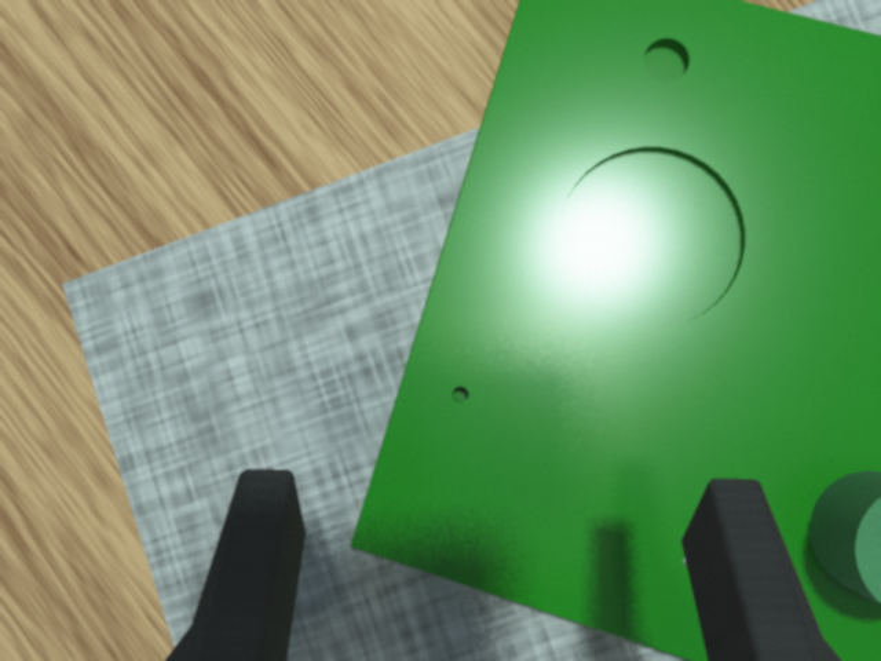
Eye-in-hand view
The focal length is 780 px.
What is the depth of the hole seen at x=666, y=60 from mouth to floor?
~0.5 centimetres
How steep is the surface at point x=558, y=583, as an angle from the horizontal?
~0°
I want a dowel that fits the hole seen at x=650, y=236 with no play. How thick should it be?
~5.0 centimetres
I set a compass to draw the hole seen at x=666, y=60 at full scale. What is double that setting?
~1.2 centimetres
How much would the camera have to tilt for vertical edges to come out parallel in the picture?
~84°
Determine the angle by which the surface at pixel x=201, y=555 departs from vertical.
~90°
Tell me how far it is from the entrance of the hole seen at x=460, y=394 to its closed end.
~0.7 centimetres
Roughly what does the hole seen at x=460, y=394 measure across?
~0.5 centimetres
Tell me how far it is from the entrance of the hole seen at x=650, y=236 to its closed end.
~0.4 centimetres
